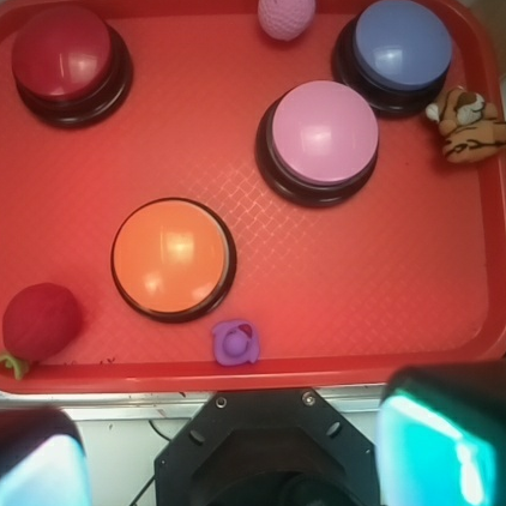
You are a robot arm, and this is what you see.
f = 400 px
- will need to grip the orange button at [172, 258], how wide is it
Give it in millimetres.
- 81 millimetres
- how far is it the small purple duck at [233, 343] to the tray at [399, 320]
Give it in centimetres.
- 12.4 centimetres
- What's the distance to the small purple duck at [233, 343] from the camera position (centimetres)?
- 26.6 centimetres
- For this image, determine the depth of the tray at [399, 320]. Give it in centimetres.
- 28.6 centimetres
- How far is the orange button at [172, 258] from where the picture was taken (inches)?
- 10.0 inches
